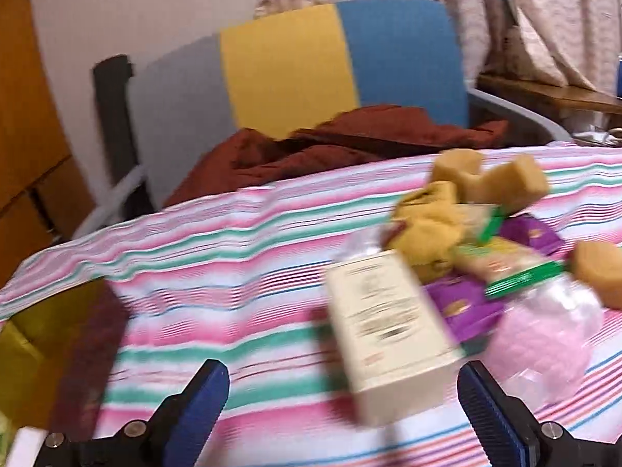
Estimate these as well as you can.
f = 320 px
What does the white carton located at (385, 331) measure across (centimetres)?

Looks like 5.5 centimetres.

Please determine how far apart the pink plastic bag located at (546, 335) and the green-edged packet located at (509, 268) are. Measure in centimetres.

Roughly 5.3 centimetres.

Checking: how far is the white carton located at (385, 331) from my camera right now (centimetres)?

It's about 15.9 centimetres away.

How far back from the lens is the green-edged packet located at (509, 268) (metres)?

It's 0.189 metres away.

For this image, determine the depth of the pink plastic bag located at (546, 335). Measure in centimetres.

Estimated at 15.2 centimetres.

